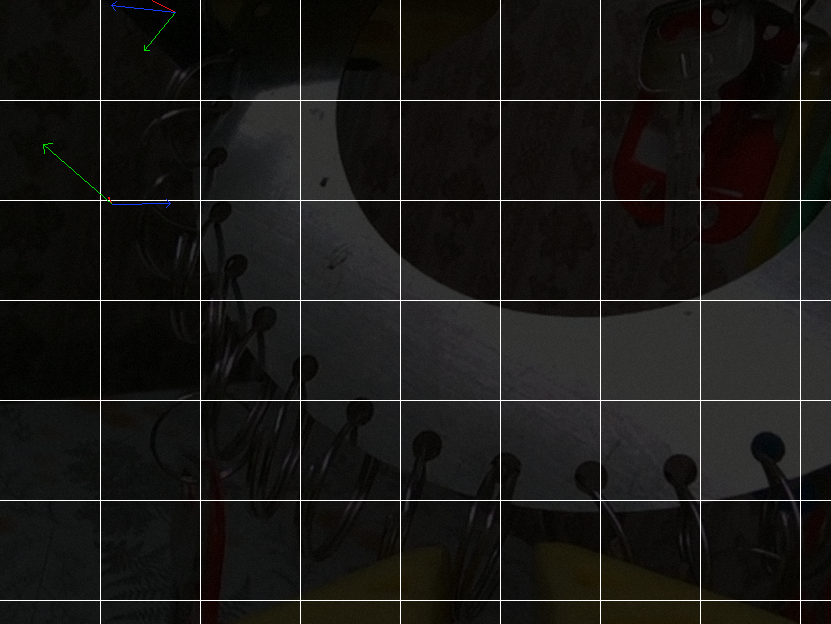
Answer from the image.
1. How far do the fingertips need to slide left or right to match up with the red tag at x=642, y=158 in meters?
right: 0.034 m
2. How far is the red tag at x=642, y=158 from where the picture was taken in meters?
roughly 0.153 m
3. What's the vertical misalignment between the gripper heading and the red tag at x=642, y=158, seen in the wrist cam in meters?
up: 0.039 m
